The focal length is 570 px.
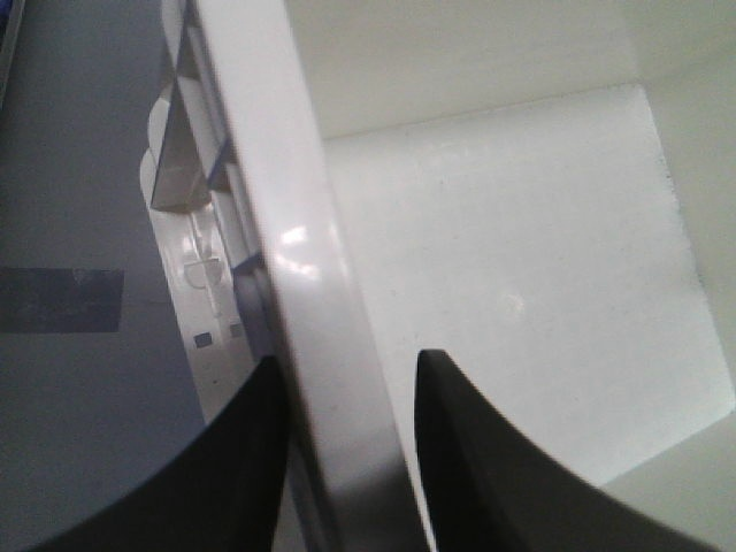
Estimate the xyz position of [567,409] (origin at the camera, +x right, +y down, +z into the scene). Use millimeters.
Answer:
(138, 103, 369)

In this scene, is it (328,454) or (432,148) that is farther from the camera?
(432,148)

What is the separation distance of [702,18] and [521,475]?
1.120 feet

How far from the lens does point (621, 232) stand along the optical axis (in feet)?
1.348

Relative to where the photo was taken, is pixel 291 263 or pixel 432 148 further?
pixel 432 148

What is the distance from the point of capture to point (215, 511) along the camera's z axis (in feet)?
0.219

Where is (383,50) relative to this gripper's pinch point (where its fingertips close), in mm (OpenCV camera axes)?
(12, -112, 112)

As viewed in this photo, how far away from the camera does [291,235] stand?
0.099m

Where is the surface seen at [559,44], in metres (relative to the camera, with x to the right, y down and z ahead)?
(0.109, -0.108, 0.301)

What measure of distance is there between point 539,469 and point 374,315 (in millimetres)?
246

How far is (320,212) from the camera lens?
10.1 cm

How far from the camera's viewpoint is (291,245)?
0.099 metres

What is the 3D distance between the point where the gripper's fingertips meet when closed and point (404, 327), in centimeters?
21.8

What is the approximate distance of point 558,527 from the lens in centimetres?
6.3

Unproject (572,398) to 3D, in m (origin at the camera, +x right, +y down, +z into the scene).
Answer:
(0.142, 0.097, 0.372)

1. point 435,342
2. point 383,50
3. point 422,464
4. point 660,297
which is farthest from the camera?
point 660,297

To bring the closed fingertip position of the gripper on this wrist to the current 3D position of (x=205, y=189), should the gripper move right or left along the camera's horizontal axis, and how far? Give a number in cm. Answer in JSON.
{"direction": "left", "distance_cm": 8.4}

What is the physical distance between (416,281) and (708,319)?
24.7 centimetres

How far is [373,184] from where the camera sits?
0.338 metres

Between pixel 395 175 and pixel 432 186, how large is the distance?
0.090ft

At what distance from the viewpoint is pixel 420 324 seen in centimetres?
34.1

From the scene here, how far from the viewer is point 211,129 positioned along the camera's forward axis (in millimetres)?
125

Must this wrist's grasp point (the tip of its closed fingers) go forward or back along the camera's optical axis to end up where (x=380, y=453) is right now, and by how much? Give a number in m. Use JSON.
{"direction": "back", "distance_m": 0.022}

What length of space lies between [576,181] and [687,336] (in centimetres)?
14.3

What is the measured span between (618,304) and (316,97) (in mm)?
270

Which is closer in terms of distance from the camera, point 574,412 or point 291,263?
point 291,263

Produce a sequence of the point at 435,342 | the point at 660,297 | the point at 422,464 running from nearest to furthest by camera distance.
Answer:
1. the point at 422,464
2. the point at 435,342
3. the point at 660,297
